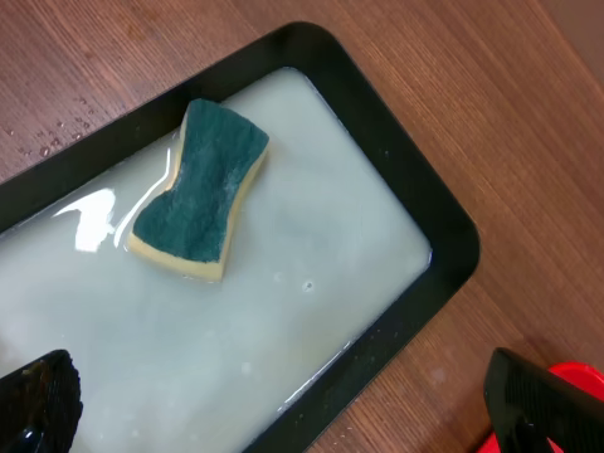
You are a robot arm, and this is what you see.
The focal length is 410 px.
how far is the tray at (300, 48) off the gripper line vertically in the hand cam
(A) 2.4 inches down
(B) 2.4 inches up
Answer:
B
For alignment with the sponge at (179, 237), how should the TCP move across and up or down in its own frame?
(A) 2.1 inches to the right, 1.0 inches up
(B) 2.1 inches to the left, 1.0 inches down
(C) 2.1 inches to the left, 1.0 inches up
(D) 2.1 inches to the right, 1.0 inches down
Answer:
B
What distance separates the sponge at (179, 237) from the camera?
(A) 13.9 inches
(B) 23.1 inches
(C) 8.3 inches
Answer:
C
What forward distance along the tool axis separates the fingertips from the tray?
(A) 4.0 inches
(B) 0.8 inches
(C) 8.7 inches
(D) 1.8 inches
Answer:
C
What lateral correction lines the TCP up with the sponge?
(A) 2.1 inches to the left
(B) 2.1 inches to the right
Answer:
A
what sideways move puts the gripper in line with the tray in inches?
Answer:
0.5 inches to the right
